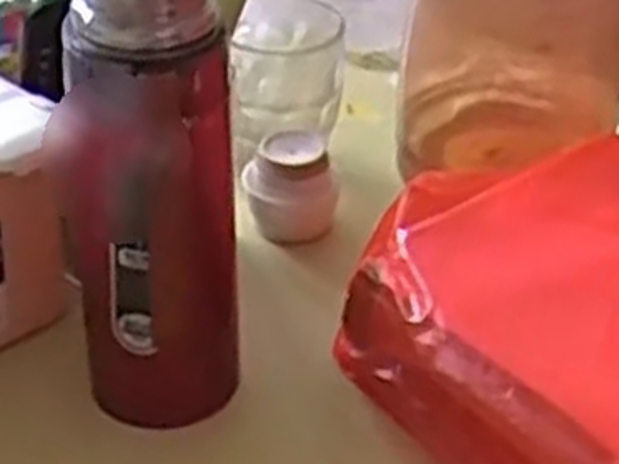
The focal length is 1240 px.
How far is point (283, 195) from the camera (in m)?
0.658
